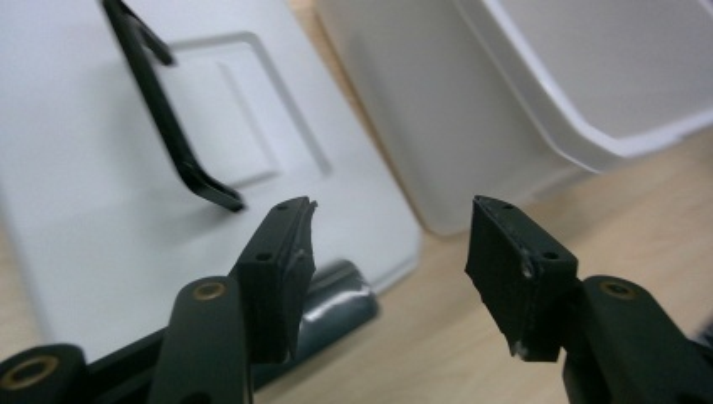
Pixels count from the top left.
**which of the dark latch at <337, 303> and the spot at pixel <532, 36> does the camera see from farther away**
the spot at pixel <532, 36>

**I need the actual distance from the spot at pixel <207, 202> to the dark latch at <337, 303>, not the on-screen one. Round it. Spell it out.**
nine centimetres

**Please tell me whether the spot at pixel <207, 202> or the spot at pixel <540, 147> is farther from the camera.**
the spot at pixel <207, 202>

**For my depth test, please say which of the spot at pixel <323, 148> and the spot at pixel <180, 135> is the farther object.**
the spot at pixel <323, 148>

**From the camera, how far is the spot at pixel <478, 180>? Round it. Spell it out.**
nineteen centimetres

